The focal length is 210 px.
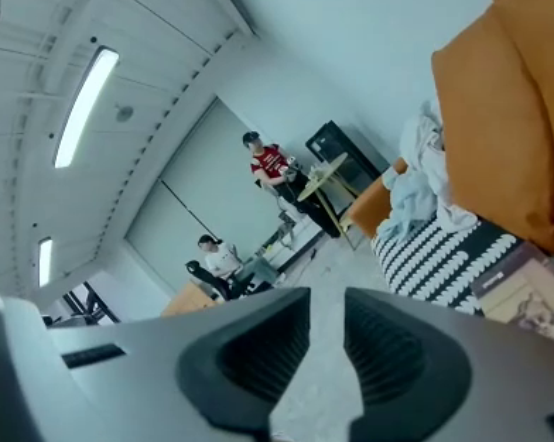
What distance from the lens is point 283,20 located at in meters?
1.25

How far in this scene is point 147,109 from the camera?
2.28m

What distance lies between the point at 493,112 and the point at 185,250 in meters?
3.83

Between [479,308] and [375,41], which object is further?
[375,41]

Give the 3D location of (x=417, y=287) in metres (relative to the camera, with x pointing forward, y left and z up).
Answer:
(0.494, -0.363, -0.193)

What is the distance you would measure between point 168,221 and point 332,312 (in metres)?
2.95

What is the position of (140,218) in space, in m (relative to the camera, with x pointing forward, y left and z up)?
(3.532, 2.324, -0.016)

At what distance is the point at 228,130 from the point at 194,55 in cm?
103.1

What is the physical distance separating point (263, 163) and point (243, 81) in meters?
1.18

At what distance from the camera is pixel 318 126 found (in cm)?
220.9

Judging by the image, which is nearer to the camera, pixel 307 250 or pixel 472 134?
pixel 472 134

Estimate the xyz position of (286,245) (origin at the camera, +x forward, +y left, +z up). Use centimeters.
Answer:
(283.0, -11.5, -31.3)

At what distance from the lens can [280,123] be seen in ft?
7.70

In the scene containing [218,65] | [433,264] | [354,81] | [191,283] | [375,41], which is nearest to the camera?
[433,264]

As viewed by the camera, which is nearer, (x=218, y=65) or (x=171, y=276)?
(x=218, y=65)

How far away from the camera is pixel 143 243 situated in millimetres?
3696

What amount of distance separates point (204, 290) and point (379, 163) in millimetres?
3211

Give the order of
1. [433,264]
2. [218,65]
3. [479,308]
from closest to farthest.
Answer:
[479,308] < [433,264] < [218,65]

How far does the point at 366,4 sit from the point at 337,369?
1.62 m

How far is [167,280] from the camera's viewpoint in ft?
12.56

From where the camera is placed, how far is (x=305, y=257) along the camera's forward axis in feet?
8.59

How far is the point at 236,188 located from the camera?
296.9 cm

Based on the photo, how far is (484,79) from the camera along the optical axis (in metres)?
0.23
